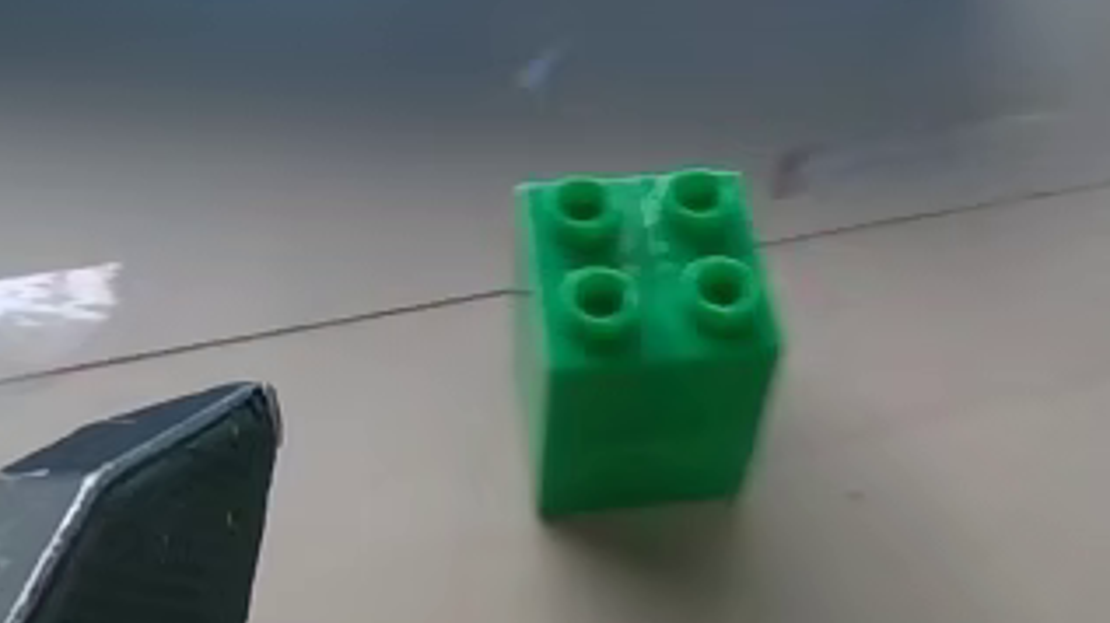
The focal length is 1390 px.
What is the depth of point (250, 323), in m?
0.22
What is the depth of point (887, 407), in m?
0.22
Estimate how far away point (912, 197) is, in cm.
24.9
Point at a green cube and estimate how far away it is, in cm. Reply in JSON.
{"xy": [646, 313], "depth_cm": 18.1}
